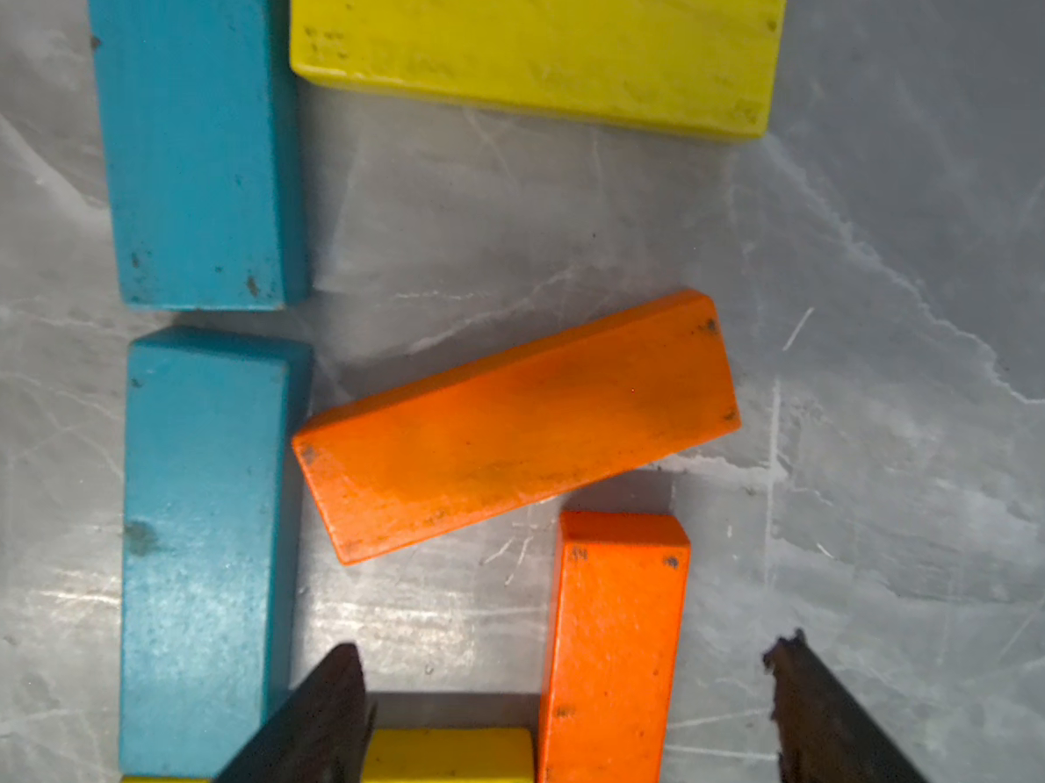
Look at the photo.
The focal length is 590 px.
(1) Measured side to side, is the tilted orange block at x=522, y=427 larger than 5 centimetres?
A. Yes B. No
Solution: B. No
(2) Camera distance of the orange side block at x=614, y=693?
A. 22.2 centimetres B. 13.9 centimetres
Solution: B. 13.9 centimetres
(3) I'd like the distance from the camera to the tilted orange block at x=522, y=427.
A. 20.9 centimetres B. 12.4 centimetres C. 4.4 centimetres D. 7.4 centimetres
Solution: B. 12.4 centimetres
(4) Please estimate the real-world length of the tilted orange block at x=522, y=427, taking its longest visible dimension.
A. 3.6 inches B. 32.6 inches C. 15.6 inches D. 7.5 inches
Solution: A. 3.6 inches
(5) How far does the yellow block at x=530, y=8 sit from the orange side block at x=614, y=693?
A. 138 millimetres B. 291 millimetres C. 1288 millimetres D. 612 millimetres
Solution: A. 138 millimetres
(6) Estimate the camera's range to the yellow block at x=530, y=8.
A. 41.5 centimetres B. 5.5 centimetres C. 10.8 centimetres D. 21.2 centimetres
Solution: C. 10.8 centimetres
